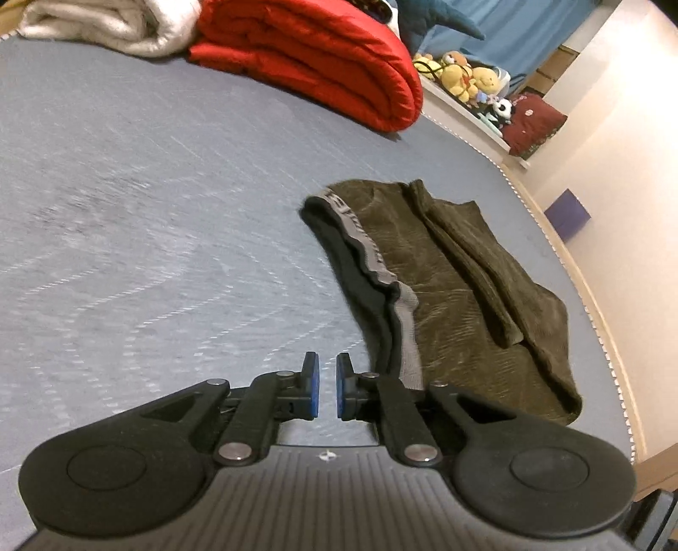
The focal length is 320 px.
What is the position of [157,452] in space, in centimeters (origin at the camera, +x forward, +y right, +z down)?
(5.4, -3.8, 3.6)

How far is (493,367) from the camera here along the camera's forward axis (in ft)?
1.237

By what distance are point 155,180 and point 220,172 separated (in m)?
0.084

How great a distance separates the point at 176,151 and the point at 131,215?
0.128 metres

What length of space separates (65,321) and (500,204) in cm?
112.9

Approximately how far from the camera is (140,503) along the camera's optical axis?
3.9 centimetres

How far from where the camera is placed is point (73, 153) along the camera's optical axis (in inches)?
9.73

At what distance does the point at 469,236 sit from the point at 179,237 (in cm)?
45.0

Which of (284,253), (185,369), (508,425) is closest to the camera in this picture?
(508,425)

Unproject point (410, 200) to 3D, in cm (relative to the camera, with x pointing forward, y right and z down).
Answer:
(53.2, 14.1, -15.1)

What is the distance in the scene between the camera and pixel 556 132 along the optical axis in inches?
44.81

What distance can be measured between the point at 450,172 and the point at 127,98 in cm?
81.8

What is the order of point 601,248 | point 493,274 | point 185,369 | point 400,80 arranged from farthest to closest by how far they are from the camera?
point 601,248, point 400,80, point 493,274, point 185,369

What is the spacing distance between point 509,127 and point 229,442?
178.8 cm

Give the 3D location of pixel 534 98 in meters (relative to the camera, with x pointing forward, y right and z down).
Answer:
(1.214, 1.099, -1.014)

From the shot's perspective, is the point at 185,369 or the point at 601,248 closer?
the point at 185,369

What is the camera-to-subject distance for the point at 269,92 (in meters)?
0.575

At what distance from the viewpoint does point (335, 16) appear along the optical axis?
45.8cm

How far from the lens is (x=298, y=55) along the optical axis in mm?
549

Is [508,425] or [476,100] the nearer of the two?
[508,425]

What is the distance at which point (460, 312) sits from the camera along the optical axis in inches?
15.64

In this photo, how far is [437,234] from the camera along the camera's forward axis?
0.492 metres

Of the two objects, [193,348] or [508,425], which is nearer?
[508,425]
